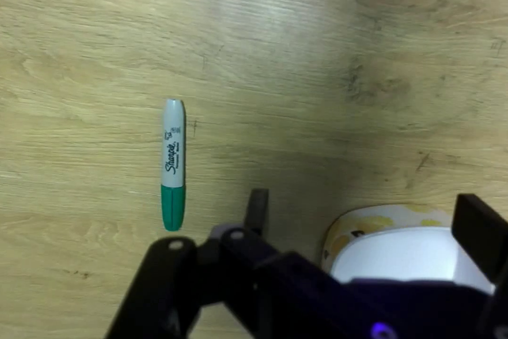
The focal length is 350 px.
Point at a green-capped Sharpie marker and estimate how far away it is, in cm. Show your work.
Location: (174, 131)
Endpoints: (161, 164), (184, 165)
Size in pixels = √((184 - 161)² + (165 - 164)²) = 23 px
Actual size ≈ 2.2 cm
Depth = focal length · actual size / size in pixels = 350 · 2.2 / 23 = 33.5 cm
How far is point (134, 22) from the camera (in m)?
0.308
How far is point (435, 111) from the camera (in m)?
0.356
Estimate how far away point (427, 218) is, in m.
0.347
